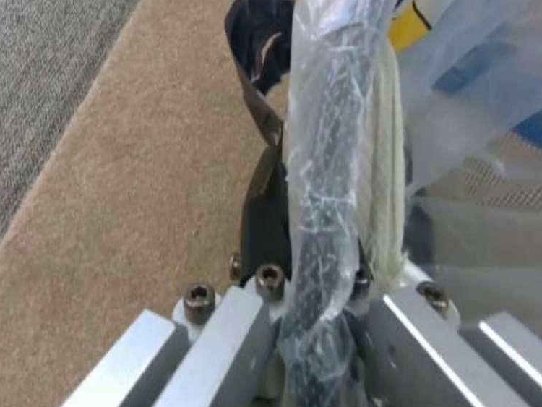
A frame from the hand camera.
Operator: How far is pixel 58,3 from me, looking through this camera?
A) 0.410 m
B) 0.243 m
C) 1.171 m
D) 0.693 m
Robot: A
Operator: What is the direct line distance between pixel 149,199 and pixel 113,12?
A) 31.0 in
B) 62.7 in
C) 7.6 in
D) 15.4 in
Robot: C
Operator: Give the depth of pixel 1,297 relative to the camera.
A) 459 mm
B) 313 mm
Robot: B
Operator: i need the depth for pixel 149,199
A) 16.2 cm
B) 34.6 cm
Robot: B
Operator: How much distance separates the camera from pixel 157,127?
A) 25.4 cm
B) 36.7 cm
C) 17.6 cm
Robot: B
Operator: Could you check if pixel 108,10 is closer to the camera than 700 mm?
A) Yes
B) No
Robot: A
